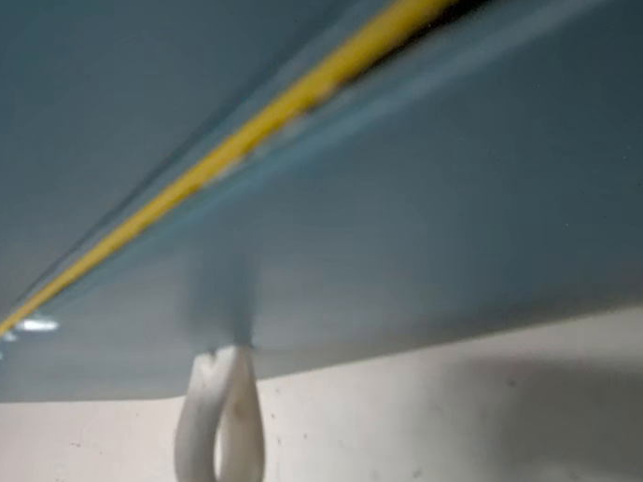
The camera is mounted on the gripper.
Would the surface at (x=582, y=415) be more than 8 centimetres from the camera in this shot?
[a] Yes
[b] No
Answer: a
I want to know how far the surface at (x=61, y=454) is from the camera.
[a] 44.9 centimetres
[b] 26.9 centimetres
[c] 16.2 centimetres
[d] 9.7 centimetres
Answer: b
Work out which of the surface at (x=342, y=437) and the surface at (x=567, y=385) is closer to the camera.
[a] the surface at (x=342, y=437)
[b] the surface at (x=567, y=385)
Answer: b
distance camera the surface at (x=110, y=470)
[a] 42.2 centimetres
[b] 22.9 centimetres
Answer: b
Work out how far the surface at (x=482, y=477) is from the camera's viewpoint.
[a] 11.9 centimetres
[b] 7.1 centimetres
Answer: a
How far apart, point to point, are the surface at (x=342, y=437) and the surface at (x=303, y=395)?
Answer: 1.5 centimetres
